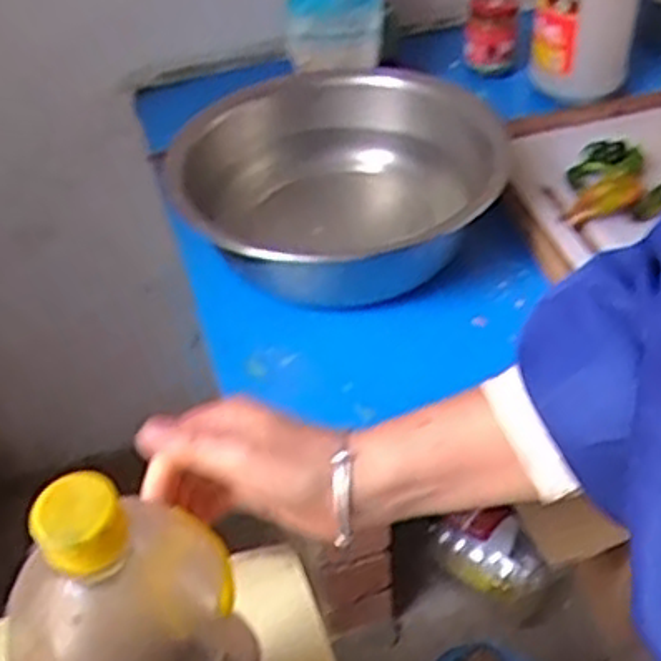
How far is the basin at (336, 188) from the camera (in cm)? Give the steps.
Endpoints: (162, 177), (509, 177)
Physical size ≈ 37.0 cm
Size in pixels = 509 - 162 = 347 px
Focal length ≈ 940 px
Depth = focal length · physical size / size in pixels = 940 · 37.0 / 347 = 100.2 cm
